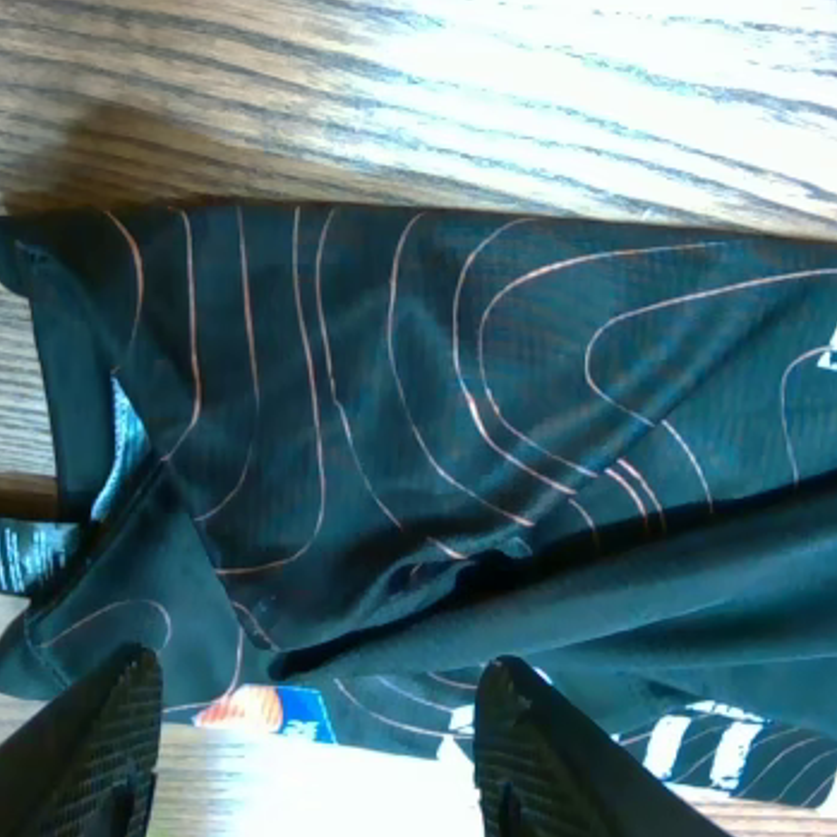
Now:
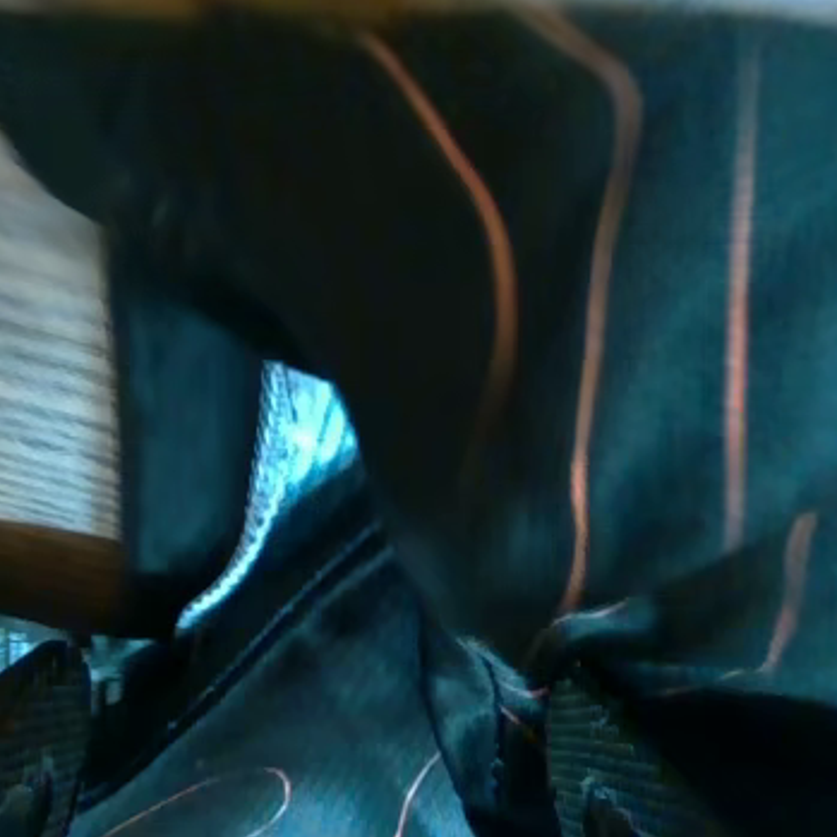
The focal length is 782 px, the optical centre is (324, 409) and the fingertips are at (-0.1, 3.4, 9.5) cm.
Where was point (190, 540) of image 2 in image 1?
[91, 471]
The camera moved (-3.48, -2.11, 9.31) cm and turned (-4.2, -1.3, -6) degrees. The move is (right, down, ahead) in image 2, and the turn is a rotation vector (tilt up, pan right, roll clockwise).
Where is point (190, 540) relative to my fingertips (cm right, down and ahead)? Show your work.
Same point in image 1: (91, 471)
Lens distortion: small
With the camera's turn undone = (91, 471) rotated by (4.2, 1.3, 6) degrees = (108, 390)
Shift in y = 390 - 540 = -150 px
Pixels from centre = 390 - 409 = -19 px
Depth = (focal length · move down - pixels from centre · move ahead) / shift = (782 · (-2.11) - (-19) · 9.31) / (-150) = (-1650.02 - (-176.89)) / (-150) = -1473.13 / (-150) = 9.8 cm
Right of the camera = (x - centre x) · depth / focal length = (190 - 324) · 9.8 / 782 = -1.7 cm
Down from the camera = (y - centre y) · depth / focal length = (540 - 409) · 9.8 / 782 = 1.6 cm
Offset = (right, down, depth) - fingertips = (-1.7, 1.6, 9.8) - (-0.1, 3.4, 9.5) = (-1.6, -1.8, 0.3) cm
Is that point where the fingertips would close? maybe
